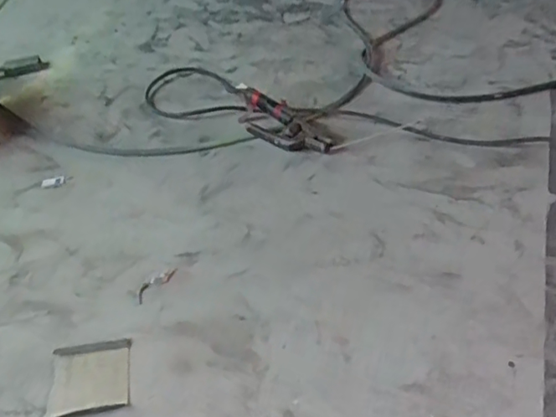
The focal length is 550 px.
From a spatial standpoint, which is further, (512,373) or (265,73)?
(265,73)

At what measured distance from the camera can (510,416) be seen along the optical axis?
2.322 feet

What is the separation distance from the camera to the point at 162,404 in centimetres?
76.0

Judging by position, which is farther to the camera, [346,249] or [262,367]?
[346,249]

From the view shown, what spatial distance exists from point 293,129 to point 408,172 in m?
0.251

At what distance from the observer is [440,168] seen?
3.555 feet

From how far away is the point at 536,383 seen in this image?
0.735 m

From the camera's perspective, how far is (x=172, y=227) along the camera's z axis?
1014 millimetres

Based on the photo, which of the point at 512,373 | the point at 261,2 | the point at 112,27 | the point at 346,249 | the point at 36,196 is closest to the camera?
the point at 512,373

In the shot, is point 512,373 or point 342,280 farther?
point 342,280

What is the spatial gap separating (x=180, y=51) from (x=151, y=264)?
78.6 cm

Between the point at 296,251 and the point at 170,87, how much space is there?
0.601 metres

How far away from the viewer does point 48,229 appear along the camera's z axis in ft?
3.398

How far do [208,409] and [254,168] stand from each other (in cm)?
49.3

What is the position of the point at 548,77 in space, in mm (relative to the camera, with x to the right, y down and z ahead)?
(668, -323, 1347)

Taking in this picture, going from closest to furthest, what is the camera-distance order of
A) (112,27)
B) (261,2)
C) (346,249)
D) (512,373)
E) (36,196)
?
1. (512,373)
2. (346,249)
3. (36,196)
4. (261,2)
5. (112,27)

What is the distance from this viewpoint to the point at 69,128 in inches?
47.49

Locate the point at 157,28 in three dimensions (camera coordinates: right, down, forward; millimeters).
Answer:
(-346, -513, 1559)

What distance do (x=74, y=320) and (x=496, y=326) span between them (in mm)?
655

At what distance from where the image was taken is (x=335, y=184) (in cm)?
105.8

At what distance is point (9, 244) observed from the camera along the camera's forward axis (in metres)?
1.014

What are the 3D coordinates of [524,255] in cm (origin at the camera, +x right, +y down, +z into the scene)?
(41.0, 7.9, 90.7)

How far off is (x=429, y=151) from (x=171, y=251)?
0.561m
